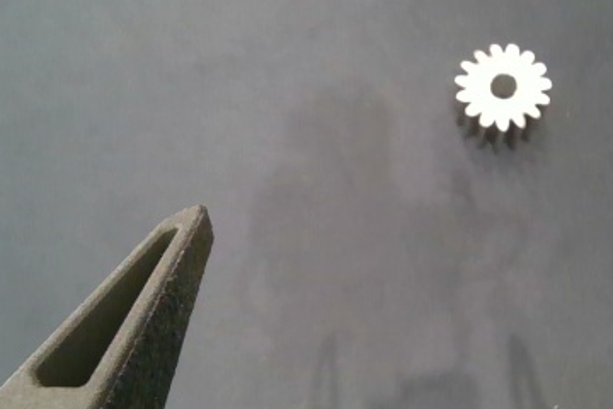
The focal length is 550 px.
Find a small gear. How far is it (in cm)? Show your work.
Pixel: (503, 84)
Edges: (457, 94), (545, 94)
Span in pixels = 545 - 457 = 88 px
True span ≈ 4.7 cm
Distance from the camera = focal length * true span / span in pixels = 550 * 4.7 / 88 = 29.4 cm
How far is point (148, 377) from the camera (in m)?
0.088
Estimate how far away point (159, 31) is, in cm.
35.9
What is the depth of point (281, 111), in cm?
34.1
